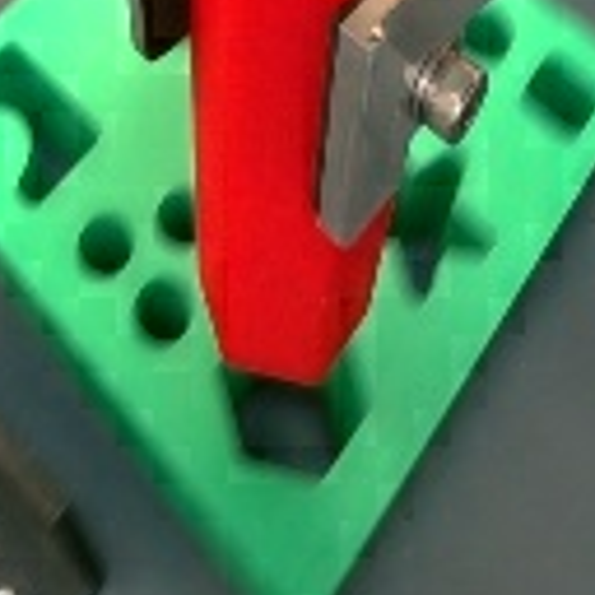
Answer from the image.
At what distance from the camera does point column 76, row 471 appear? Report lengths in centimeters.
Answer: 28.9
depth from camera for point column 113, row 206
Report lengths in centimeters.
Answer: 28.0
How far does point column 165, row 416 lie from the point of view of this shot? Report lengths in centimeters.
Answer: 24.9
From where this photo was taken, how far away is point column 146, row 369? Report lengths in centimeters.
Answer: 25.5
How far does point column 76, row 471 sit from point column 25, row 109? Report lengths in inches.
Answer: 5.3
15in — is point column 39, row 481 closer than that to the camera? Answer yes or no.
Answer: Yes.
